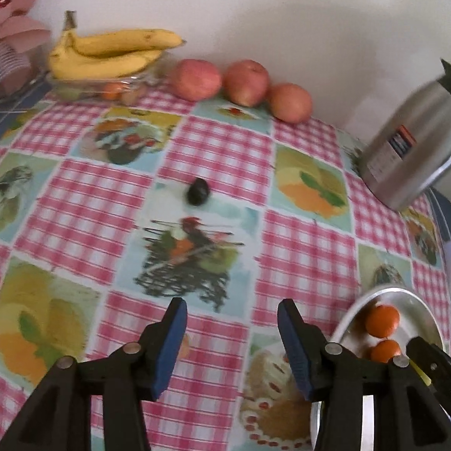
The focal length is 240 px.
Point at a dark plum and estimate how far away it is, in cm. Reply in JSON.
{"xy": [198, 190], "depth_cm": 21.9}
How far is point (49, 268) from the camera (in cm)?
16.9
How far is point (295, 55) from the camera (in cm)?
29.1
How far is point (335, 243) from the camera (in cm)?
25.5
